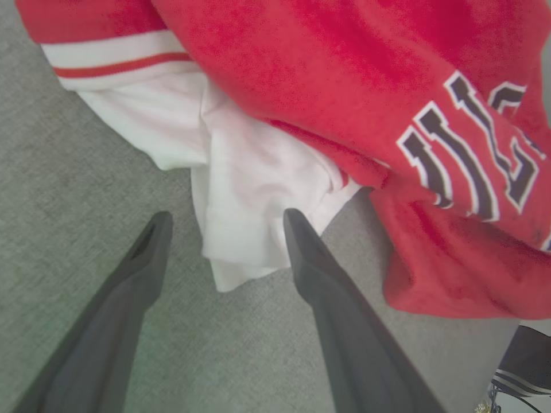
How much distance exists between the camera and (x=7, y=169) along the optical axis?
84 millimetres

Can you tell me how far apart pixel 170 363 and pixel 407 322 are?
128mm

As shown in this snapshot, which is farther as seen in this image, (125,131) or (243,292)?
(243,292)

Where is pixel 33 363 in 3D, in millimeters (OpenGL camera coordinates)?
(-83, -55, -86)

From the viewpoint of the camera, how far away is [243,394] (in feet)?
0.39

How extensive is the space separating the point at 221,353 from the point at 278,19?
12.5cm

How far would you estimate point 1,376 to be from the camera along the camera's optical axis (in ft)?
0.27

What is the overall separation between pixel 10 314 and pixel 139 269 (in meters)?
0.06

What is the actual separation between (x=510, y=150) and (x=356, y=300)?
0.351 feet

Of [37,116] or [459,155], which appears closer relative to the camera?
[37,116]

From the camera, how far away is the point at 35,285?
8.7 cm

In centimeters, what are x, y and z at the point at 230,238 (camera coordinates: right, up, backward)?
(-1.8, -1.3, -11.0)

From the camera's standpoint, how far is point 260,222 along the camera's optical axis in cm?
11.2

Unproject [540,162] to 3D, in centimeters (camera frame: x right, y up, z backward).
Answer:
(11.9, 2.0, -13.4)

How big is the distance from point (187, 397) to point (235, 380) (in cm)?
2.0

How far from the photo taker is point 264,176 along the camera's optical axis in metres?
0.12

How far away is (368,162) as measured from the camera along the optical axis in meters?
0.12

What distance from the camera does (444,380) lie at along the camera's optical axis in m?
0.19

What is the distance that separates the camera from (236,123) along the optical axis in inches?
4.41

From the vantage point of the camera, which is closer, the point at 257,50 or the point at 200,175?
the point at 257,50
